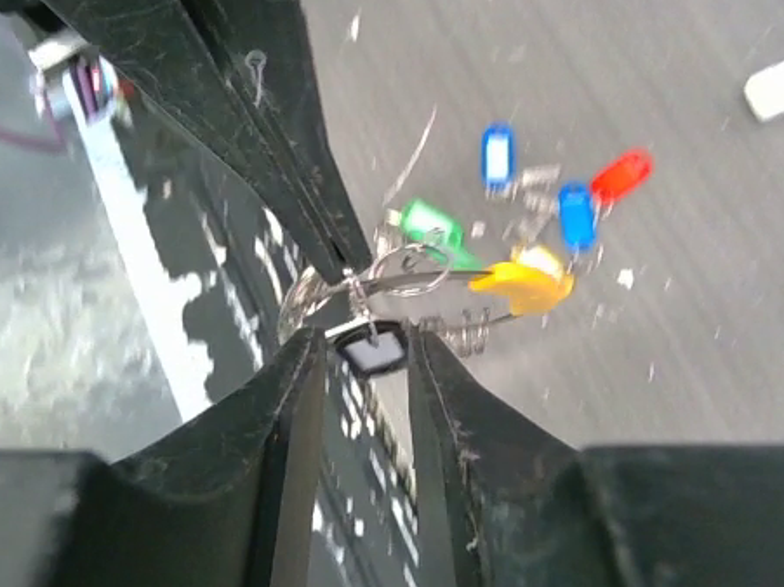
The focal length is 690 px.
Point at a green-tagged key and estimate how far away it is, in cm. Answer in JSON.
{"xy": [425, 223], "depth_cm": 49.0}
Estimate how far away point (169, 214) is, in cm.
52.7
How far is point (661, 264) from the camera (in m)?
0.462
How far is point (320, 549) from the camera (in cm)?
46.4
